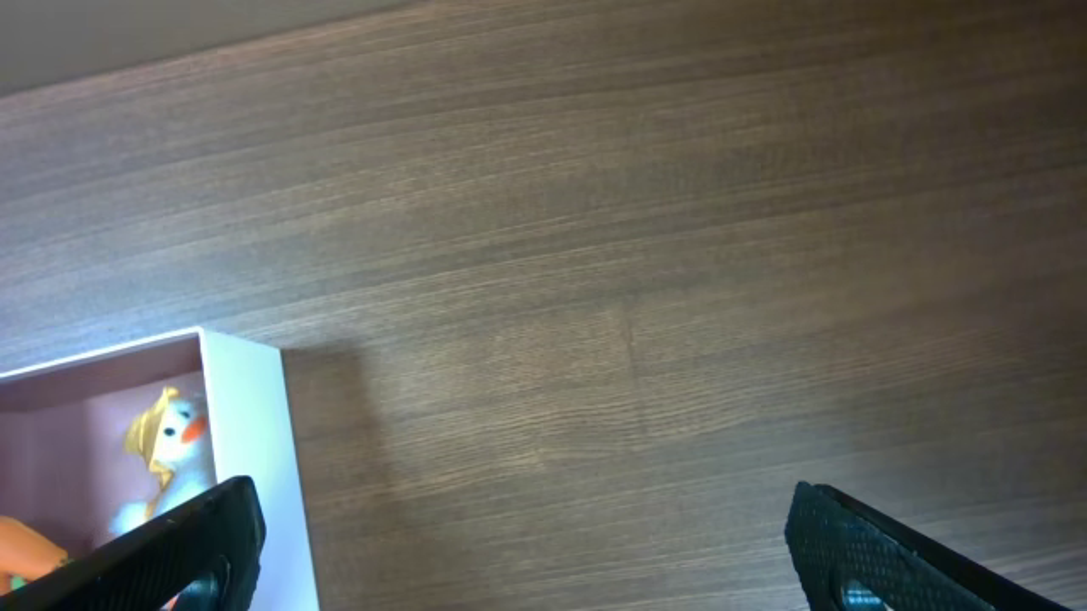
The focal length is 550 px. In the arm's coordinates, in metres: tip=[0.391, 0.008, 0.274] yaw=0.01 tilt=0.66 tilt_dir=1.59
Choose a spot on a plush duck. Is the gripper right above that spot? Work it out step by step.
Plush duck: pixel (167, 438)
Going straight down, the gripper lands at: (542, 453)
Error right in the image ≈ -0.232 m
Error up in the image ≈ 0.007 m
Image right, in the arm's axes = (cos(yaw), sin(yaw)) = (cos(0.01), sin(0.01)) = (1.000, 0.010)
Image up, in the arm's axes = (-sin(yaw), cos(yaw)) = (-0.010, 1.000)
Move = error right · image right + error up · image up = -0.232 · (1.000, 0.010) + 0.007 · (-0.010, 1.000) = (-0.232, 0.005) m
Target = tip + move = (0.391, 0.008) + (-0.232, 0.005) = (0.159, 0.013) m
Length of the move = √((-0.232)² + 0.005²) = 0.232 m
Lined up (within 0.02 m)? 0.232 ≥ 0.02, so no
